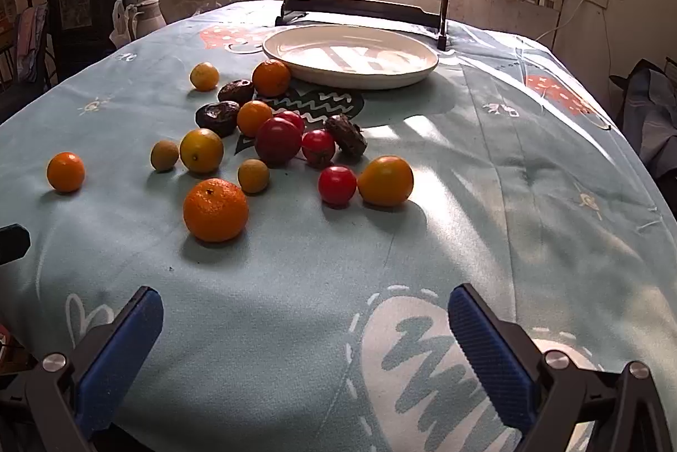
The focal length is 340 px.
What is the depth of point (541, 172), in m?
0.28
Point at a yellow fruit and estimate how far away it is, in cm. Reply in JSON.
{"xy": [201, 147], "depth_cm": 27.0}
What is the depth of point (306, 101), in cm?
39.8
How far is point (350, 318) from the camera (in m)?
0.17
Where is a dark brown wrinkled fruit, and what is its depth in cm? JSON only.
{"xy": [216, 117], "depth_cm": 32.8}
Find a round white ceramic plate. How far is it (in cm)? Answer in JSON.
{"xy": [337, 56], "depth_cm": 50.9}
